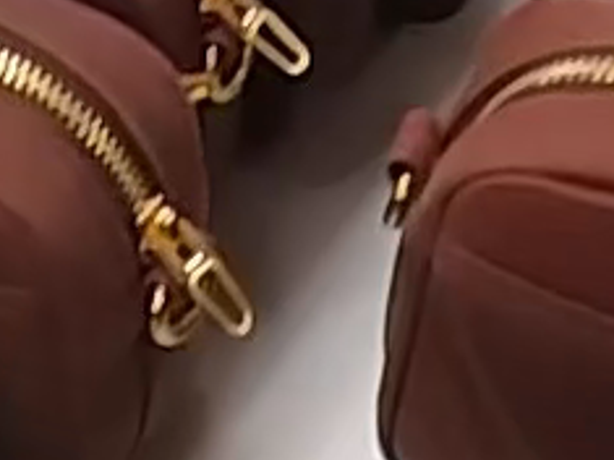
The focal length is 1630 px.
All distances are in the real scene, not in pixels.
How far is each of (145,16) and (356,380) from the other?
0.374 feet

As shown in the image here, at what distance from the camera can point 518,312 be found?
0.32 meters

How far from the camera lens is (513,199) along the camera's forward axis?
0.30m

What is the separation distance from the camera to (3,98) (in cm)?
30.7

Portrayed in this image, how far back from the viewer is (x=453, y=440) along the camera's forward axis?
35.6 cm

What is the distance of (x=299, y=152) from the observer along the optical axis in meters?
0.47

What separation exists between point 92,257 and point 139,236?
13 millimetres

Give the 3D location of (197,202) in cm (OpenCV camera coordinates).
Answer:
(-2.2, -0.5, 32.5)

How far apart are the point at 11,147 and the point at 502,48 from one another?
103 millimetres

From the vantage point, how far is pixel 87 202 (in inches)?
12.13

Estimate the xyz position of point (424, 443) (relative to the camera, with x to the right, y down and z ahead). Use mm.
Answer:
(25, 46, 365)

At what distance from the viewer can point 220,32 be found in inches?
14.37

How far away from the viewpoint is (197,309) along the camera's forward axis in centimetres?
32.7

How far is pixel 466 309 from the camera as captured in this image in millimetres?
327

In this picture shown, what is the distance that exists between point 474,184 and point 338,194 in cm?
16.6

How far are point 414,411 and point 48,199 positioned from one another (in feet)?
0.33

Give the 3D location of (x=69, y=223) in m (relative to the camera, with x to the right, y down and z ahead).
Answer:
(-0.044, -0.001, 0.304)
